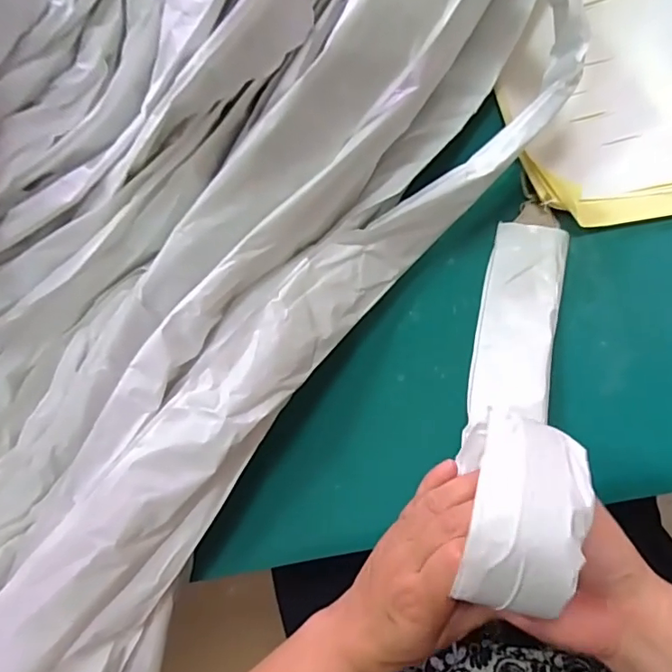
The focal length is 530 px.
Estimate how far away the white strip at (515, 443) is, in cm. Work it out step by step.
Endpoints: (537, 226), (524, 615)
True span ≈ 24.0 cm
Apparent span = √((537 - 524)² + (615 - 226)²) = 389 px
Depth = focal length × true span / apparent span = 530 × 24.0 / 389 = 32.7 cm
